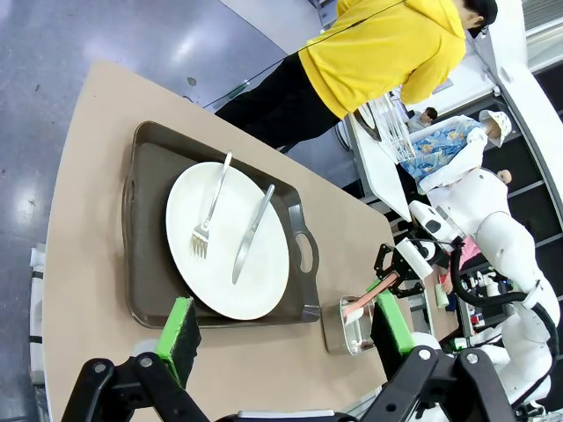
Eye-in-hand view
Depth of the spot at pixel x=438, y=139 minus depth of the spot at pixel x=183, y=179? ~159.8cm
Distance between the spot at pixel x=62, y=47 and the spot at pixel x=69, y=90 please ~28.6cm
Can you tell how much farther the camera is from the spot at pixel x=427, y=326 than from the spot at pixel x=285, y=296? ~135.5cm
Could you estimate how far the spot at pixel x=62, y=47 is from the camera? ~116.0cm
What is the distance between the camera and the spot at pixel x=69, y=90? ~116.0cm
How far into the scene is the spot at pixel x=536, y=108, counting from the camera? ~350.8cm
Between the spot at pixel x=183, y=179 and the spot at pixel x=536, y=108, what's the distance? ~525.8cm
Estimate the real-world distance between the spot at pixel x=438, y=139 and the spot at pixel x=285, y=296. ~197.4cm
